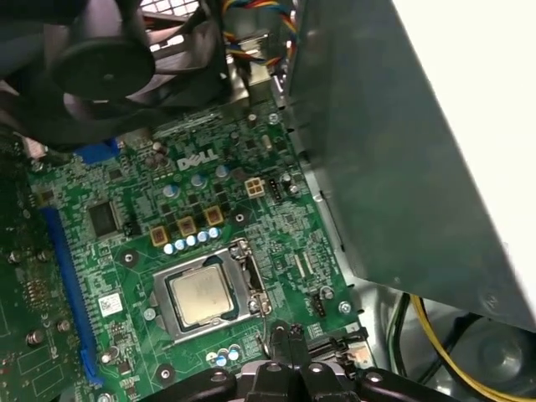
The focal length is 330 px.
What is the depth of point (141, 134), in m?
0.21
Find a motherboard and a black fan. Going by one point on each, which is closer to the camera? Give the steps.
Motherboard: pixel (190, 240), depth: about 20.5 cm
Black fan: pixel (95, 85), depth: about 12.6 cm
Depths: 12.6 < 20.5
Answer: black fan
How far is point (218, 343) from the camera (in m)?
0.20
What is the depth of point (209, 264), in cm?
20.7
